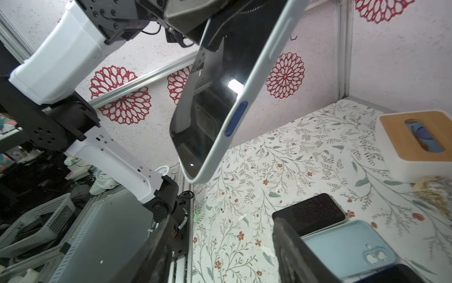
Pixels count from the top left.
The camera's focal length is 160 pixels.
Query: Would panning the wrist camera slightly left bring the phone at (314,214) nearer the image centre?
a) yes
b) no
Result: b
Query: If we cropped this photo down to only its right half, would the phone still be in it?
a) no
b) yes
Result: b
